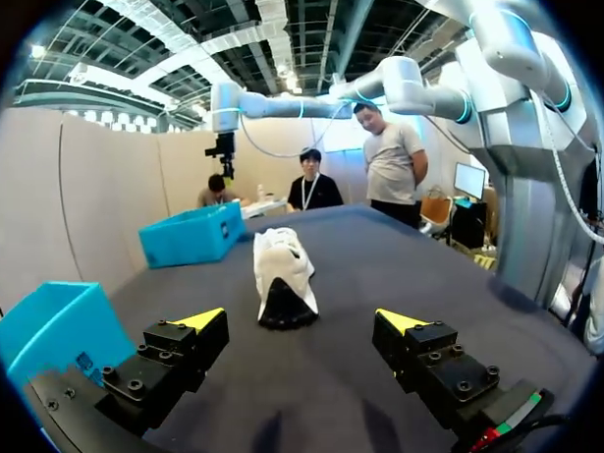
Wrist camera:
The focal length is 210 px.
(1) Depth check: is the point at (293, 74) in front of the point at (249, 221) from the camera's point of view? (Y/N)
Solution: N.
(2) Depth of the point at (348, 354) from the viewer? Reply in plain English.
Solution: I'd estimate 0.218 m.
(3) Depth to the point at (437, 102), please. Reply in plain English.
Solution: It's 0.428 m away.
